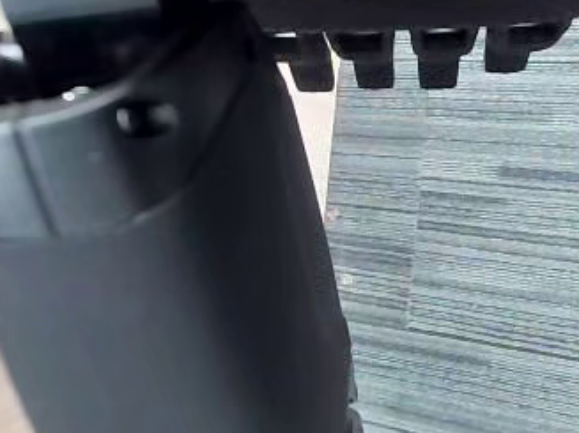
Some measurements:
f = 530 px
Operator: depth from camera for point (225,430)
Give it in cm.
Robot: 6.8 centimetres
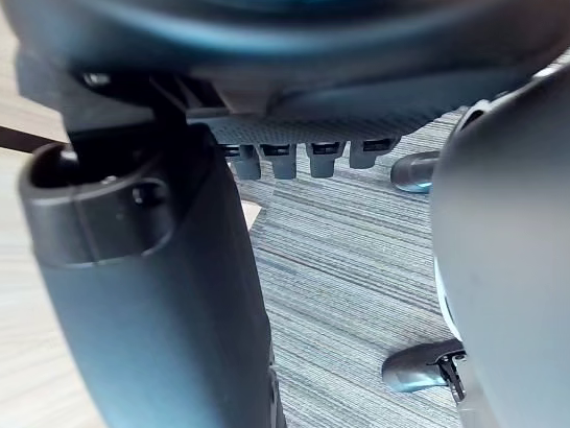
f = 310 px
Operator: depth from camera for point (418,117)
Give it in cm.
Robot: 6.8 centimetres
